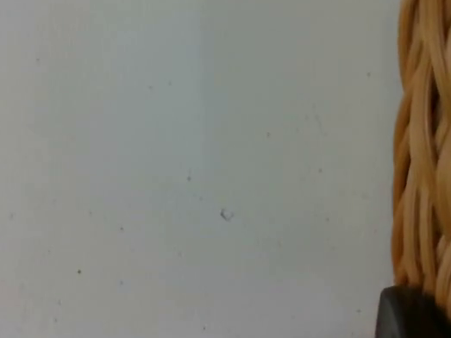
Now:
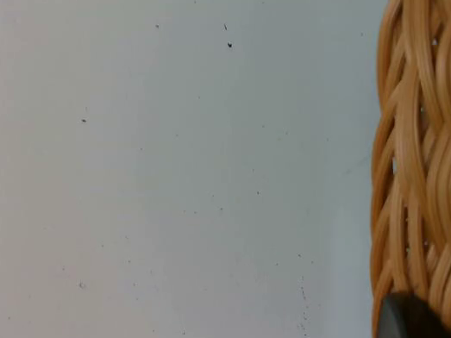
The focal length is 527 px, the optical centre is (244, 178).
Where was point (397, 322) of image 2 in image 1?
on the gripper
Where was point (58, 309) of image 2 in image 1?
[192, 253]
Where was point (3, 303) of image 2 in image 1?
[85, 235]
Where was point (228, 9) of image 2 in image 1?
out of view
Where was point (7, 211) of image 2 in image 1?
[88, 40]
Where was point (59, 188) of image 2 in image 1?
out of view
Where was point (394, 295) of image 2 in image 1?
on the gripper
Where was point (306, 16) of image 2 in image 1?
out of view
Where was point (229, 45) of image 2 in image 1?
out of view
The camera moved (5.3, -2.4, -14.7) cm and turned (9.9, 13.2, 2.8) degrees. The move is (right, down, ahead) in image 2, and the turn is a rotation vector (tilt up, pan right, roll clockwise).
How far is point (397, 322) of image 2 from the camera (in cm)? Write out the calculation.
Same point in image 1: it moves with the camera, so can't triangulate
Depth by eye ≈ 10.2 cm
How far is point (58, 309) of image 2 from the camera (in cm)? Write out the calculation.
Same point in image 1: (192, 253)
Lens distortion: small
Corrected for the turn = (192, 253) rotated by (-9.9, -13.2, -2.8) degrees = (65, 362)
Shift in y = 362 - 309 = 53 px
Pixels from centre = 362 - 178 = 184 px
Depth = (focal length · move down - pixels from centre · move ahead) / shift = (527 · (-2.4) - 184 · (-14.7)) / 53 = (-1264.8 - (-2704.8)) / 53 = 1440 / 53 = 27.2 cm
